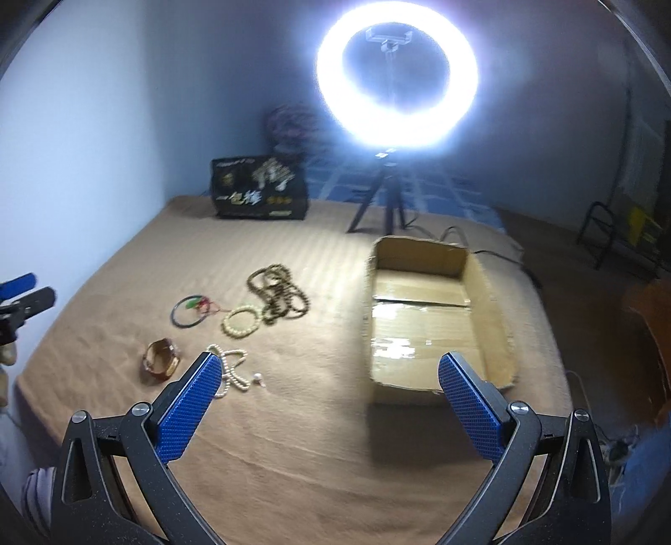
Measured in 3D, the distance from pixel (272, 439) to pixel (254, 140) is 121.6 cm.
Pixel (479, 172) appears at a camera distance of 142.1 cm.
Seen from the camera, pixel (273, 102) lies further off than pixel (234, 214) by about 52.1 cm.
